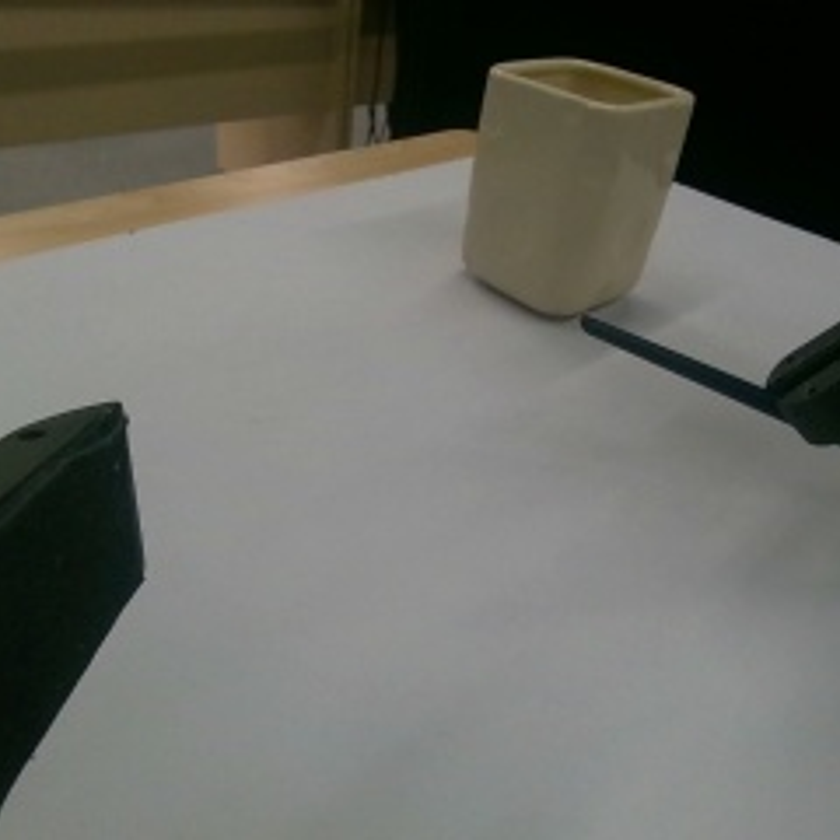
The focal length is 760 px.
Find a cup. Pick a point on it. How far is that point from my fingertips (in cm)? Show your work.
Where the fingertips would meet: pixel (502, 433), depth ≈ 11.2 cm
Cup: pixel (579, 187), depth ≈ 34.7 cm
Ahead = object depth − fingertip depth = 34.7 − 11.2 = 23.5 cm
Right of the fingertips ≈ 5.6 cm
Down from the fingertips ≈ -10.9 cm
Straight-line distance = √(ahead² + right² + down²) = √(23.5² + 5.6² + (-10.9)²) = 26.5 cm
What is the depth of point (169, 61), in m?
1.550
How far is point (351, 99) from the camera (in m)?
1.881
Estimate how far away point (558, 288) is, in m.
0.379
